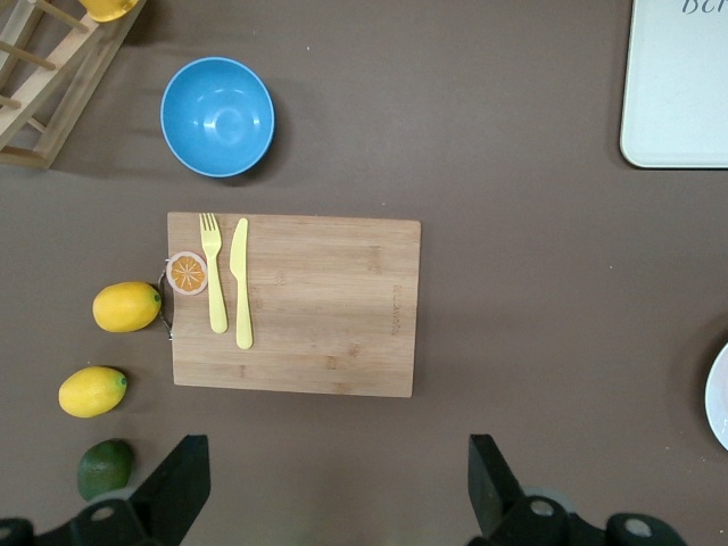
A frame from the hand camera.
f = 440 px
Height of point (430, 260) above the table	0cm
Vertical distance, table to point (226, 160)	2cm
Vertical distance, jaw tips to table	43cm
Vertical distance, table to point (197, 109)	2cm
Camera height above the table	58cm
